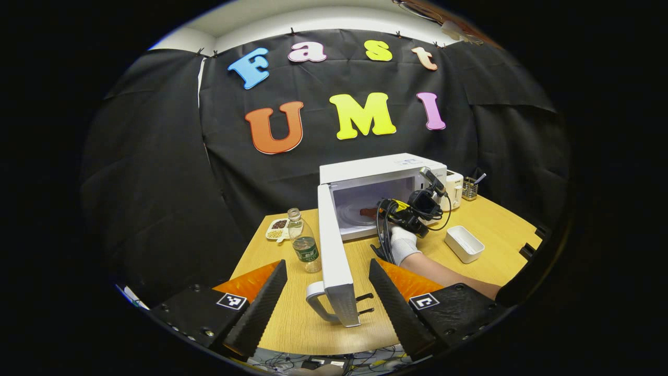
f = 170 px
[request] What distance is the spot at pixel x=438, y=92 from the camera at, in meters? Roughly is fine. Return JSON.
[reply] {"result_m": 0.76}
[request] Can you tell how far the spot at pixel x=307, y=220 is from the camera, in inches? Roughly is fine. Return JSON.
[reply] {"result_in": 28}
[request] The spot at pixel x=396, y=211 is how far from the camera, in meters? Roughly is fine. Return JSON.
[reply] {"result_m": 0.38}
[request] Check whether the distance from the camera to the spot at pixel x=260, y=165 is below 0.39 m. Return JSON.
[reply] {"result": false}
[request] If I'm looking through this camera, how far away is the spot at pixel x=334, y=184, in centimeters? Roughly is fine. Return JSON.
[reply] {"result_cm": 43}
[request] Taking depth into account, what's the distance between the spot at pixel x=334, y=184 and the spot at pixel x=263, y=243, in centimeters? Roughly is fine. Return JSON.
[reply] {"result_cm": 39}
